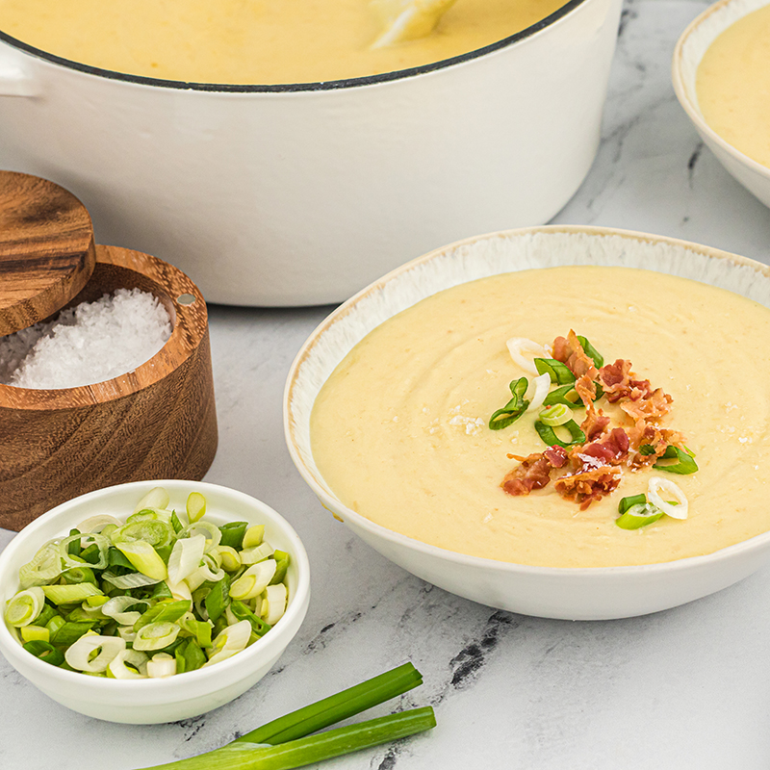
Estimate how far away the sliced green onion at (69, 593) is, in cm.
109.2
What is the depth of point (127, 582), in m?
1.098
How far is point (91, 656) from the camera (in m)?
1.082
